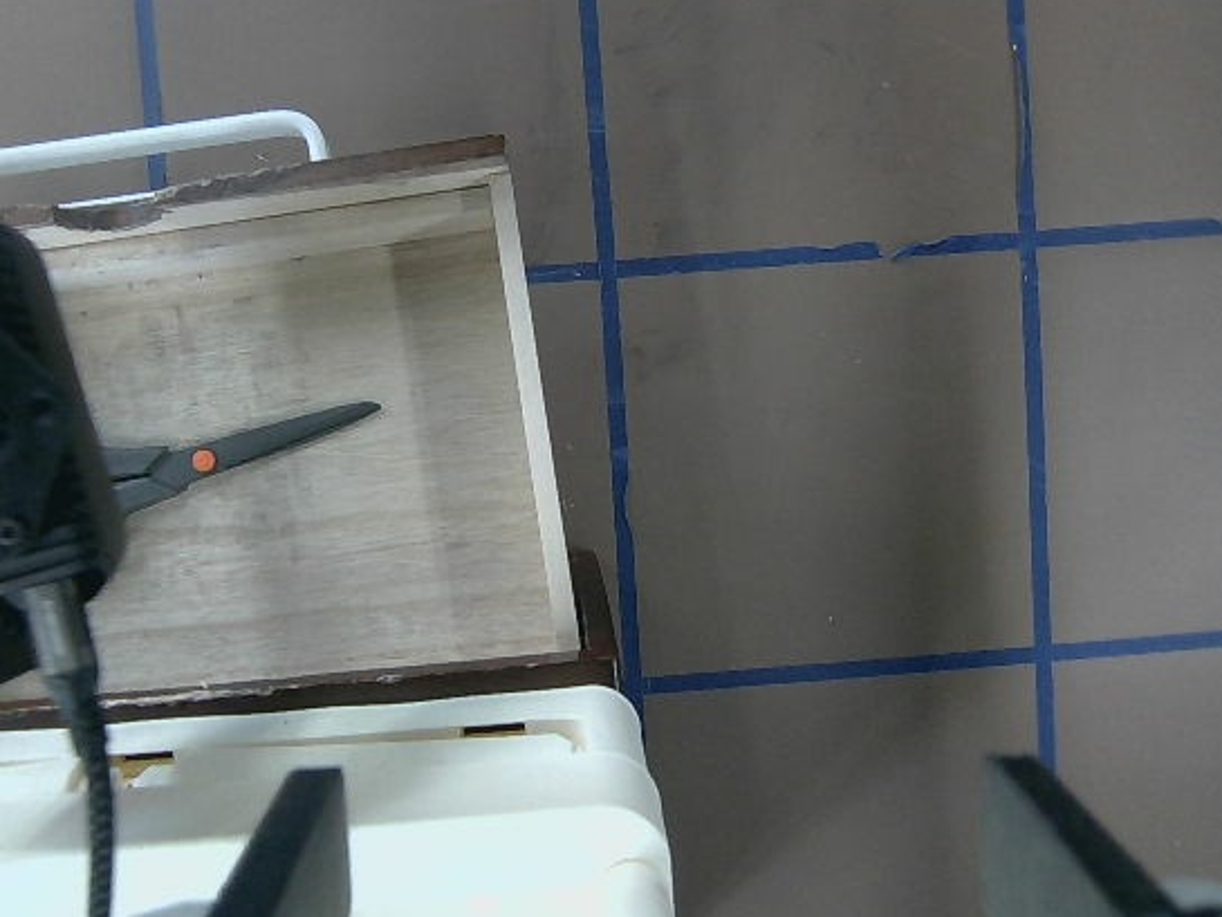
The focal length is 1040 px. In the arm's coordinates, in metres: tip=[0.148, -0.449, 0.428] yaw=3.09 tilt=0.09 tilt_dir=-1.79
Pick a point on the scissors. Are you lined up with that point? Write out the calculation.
Scissors: at (149, 474)
Going straight down, the gripper lands at: (592, 500)
Gap right in the picture ≈ -0.198 m
Gap up in the picture ≈ 0.028 m
Picture right, in the arm's axes = (cos(yaw), sin(yaw)) = (cos(3.09), sin(3.09)) = (-0.999, 0.052)
Picture up, in the arm's axes = (-sin(yaw), cos(yaw)) = (-0.052, -0.999)
Move = gap right × picture right + gap up × picture up = -0.198 × (-0.999, 0.052) + 0.028 × (-0.052, -0.999) = (0.196, -0.038) m
New position = tip + move = (0.148, -0.449) + (0.196, -0.038) = (0.344, -0.487) m
Distance to move = √(0.196² + (-0.038)²) = 0.200 m
Lined up (within 0.02 m)? 0.200 ≥ 0.02, so no
